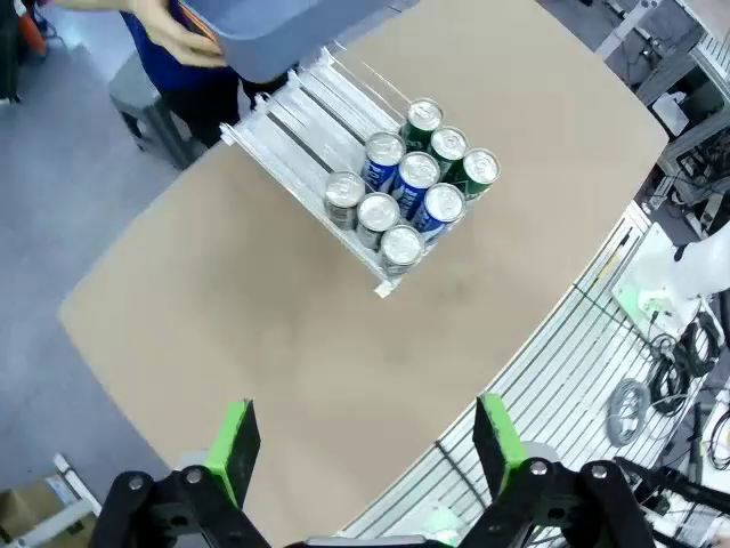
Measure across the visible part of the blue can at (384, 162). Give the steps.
True span ≈ 4.2 cm
Edge pixels: (366, 156), (397, 166)
Span in the image = √((397 - 366)² + (166 - 156)²) = 33 px
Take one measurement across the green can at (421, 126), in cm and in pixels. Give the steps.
True span ≈ 3.8 cm
Edge pixels: (406, 121), (433, 130)
Span in the image = √((433 - 406)² + (130 - 121)²) = 28 px
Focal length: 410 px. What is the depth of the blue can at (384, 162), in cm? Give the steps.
Depth = focal length · true span / span in the image = 410 · 4.2 / 33 = 52.2 cm
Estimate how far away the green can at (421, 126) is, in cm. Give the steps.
Depth = focal length · true span / span in the image = 410 · 3.8 / 28 = 55.6 cm
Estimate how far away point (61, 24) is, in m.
1.587
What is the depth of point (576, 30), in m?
1.868
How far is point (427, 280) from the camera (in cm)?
63.6
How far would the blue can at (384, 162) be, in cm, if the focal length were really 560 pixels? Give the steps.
Depth = focal length · true span / span in the image = 560 · 4.2 / 33 = 71.3 cm
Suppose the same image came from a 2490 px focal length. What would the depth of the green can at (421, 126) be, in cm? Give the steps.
Depth = focal length · true span / span in the image = 2490 · 3.8 / 28 = 337.9 cm
